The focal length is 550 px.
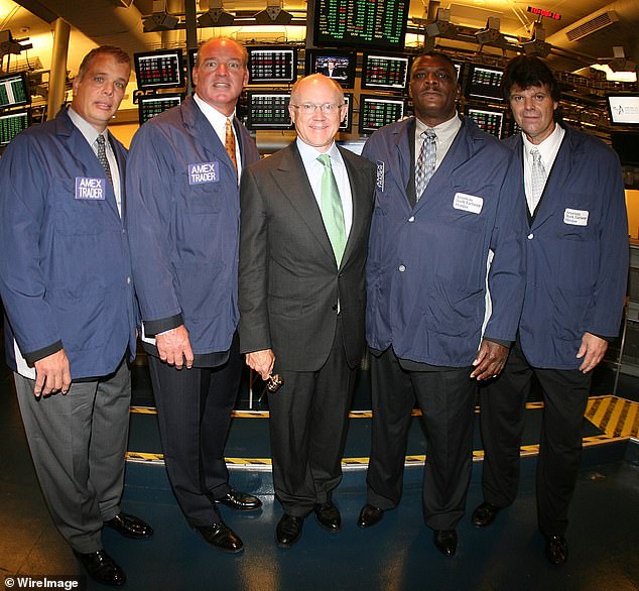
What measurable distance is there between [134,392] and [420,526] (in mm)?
2332

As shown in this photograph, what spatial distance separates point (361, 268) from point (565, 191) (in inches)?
33.8

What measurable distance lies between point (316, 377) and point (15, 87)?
634 cm

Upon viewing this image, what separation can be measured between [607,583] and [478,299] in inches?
50.1

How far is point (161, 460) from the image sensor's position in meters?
2.81

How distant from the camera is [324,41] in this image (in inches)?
198

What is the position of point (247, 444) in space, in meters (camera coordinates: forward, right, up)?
(3.10, -0.40, -0.83)

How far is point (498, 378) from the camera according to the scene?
2463 mm

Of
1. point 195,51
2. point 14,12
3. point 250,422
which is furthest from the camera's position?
point 14,12

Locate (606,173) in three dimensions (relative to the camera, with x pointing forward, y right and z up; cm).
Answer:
(221, 114, 48)

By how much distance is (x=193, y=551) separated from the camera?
2.35m

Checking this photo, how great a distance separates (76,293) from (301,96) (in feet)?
3.59

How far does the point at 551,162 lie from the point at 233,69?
4.44ft

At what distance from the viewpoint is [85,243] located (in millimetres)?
1962

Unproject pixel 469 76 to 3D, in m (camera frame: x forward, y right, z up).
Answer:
(5.81, 1.57, 2.30)

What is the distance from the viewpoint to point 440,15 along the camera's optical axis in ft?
17.7

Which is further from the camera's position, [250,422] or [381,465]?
[250,422]

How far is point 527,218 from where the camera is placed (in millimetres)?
2221

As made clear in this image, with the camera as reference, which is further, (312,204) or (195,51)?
(195,51)

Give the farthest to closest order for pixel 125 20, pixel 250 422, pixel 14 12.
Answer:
pixel 14 12 → pixel 125 20 → pixel 250 422

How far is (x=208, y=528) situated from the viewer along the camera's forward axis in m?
2.37

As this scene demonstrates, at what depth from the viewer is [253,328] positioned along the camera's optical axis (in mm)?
2123
